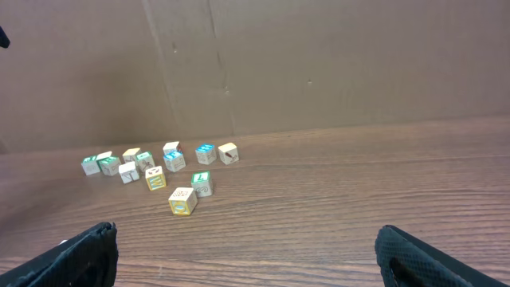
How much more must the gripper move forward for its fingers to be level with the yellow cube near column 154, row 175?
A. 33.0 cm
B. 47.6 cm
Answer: A. 33.0 cm
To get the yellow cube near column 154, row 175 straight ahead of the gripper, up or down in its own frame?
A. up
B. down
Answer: B. down
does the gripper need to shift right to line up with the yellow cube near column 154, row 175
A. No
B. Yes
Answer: A. No
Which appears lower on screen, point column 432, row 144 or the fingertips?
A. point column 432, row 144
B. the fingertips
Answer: B. the fingertips
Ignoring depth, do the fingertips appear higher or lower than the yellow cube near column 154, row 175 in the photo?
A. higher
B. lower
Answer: B. lower
